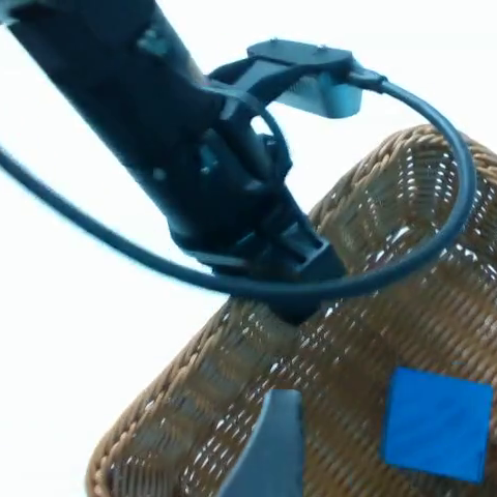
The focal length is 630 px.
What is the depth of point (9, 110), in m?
0.616
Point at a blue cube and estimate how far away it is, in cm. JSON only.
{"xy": [438, 414], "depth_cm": 32.0}
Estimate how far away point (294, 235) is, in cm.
28.3
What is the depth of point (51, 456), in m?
0.452
